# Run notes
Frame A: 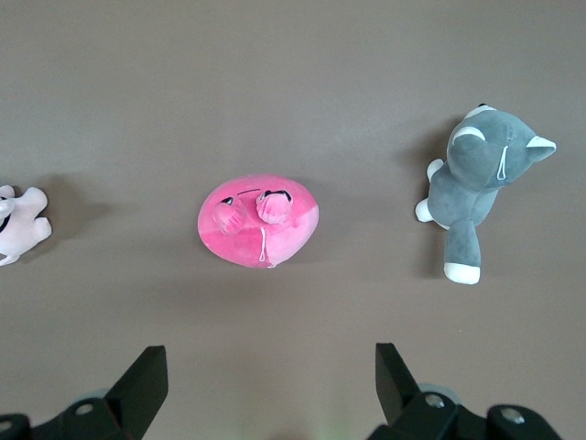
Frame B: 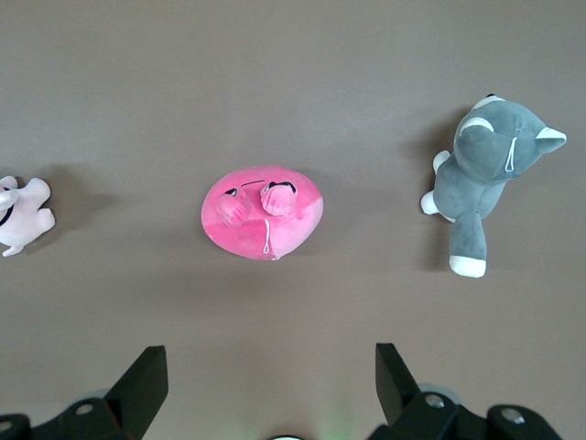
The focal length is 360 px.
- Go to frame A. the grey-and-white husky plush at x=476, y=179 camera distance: 20 inches.
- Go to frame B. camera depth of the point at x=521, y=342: 26 inches.
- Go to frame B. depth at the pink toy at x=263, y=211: 19 inches.
